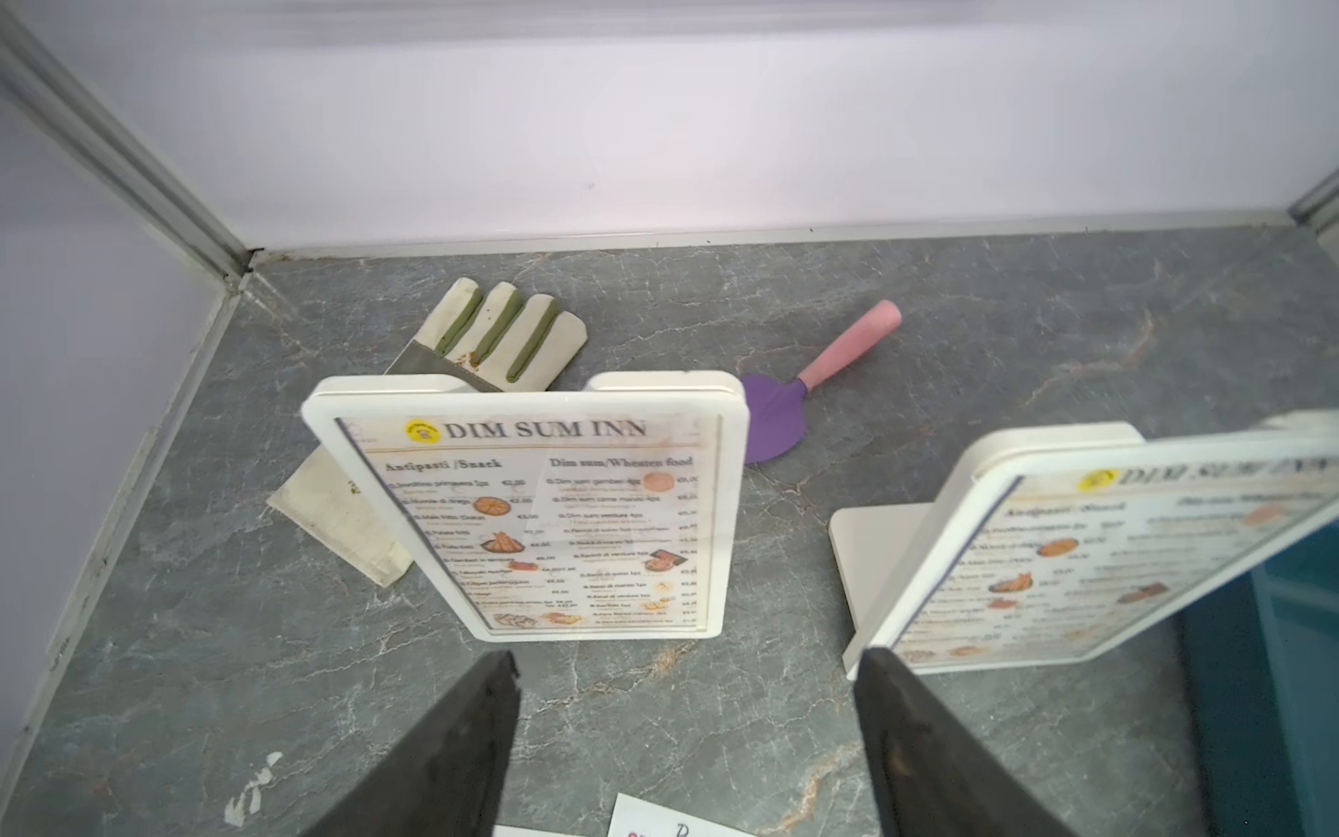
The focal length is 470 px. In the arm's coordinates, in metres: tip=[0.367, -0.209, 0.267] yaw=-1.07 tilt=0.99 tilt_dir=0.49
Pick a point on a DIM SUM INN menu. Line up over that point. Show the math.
DIM SUM INN menu: at (560, 510)
Going straight down, the gripper lands at: (671, 694)
Gap right in the picture: about -0.052 m
Gap up in the picture: about 0.070 m
Picture right, in the arm's axes = (cos(yaw), sin(yaw)) = (cos(-1.07), sin(-1.07)) = (0.480, -0.877)
Picture up, in the arm's axes = (-sin(yaw), cos(yaw)) = (0.877, 0.480)
Move = gap right * picture right + gap up * picture up = -0.052 * (0.480, -0.877) + 0.070 * (0.877, 0.480) = (0.036, 0.079) m
Target = tip + move = (0.367, -0.209) + (0.036, 0.079) = (0.403, -0.130) m
Distance to move = sqrt(0.036^2 + 0.079^2) = 0.087 m
Already lined up (within 0.02 m)? 0.087 >= 0.02, so no
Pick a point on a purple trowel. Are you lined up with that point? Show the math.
Purple trowel: at (778, 428)
Going straight down, the gripper lands at: (671, 694)
Gap right in the picture: about 0.090 m
Gap up in the picture: about 0.183 m
Picture right, in the arm's axes = (cos(yaw), sin(yaw)) = (cos(-1.07), sin(-1.07)) = (0.480, -0.877)
Picture up, in the arm's axes = (-sin(yaw), cos(yaw)) = (0.877, 0.480)
Move = gap right * picture right + gap up * picture up = 0.090 * (0.480, -0.877) + 0.183 * (0.877, 0.480) = (0.204, 0.009) m
Target = tip + move = (0.367, -0.209) + (0.204, 0.009) = (0.571, -0.200) m
Distance to move = sqrt(0.204^2 + 0.009^2) = 0.204 m
Lined up (within 0.02 m)? 0.204 >= 0.02, so no
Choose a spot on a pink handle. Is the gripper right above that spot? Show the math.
Pink handle: at (881, 318)
Going straight down, the gripper lands at: (671, 694)
Gap right in the picture: about 0.182 m
Gap up in the picture: about 0.266 m
Picture right, in the arm's axes = (cos(yaw), sin(yaw)) = (cos(-1.07), sin(-1.07)) = (0.480, -0.877)
Picture up, in the arm's axes = (-sin(yaw), cos(yaw)) = (0.877, 0.480)
Move = gap right * picture right + gap up * picture up = 0.182 * (0.480, -0.877) + 0.266 * (0.877, 0.480) = (0.321, -0.032) m
Target = tip + move = (0.367, -0.209) + (0.321, -0.032) = (0.688, -0.241) m
Distance to move = sqrt(0.321^2 + (-0.032)^2) = 0.323 m
Lined up (within 0.02 m)? 0.323 >= 0.02, so no
